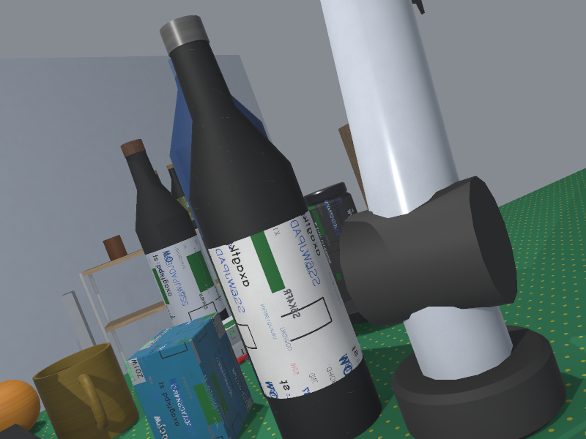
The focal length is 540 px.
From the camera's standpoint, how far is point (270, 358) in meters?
0.358

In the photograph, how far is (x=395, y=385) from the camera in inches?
13.10

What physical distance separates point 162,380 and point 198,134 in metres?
0.191

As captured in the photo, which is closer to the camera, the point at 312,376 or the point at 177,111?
the point at 312,376

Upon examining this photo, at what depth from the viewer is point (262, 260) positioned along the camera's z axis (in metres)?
0.348

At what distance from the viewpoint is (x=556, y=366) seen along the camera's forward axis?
30.8 centimetres

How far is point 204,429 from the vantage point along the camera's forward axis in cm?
41.4

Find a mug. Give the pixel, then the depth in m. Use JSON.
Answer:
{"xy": [74, 402], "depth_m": 0.521}

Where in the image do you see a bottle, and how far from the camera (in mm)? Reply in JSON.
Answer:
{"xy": [269, 257], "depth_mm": 348}

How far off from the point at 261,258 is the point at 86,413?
29.9 cm

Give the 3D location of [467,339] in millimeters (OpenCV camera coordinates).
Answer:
(98, 67, 303)

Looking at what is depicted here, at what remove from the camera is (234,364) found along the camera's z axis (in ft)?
1.554

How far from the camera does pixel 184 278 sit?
0.724 metres

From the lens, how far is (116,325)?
7.438 ft

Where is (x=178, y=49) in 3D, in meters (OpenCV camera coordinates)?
(-0.077, -0.114, 0.363)

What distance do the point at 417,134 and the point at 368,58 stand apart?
0.056 meters

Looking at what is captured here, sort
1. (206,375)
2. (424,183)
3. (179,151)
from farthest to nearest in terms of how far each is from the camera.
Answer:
(179,151), (206,375), (424,183)

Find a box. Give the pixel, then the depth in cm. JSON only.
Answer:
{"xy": [191, 382], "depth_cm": 41.1}

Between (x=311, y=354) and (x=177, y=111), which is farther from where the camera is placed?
(x=177, y=111)

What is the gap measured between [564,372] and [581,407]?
4.6 centimetres
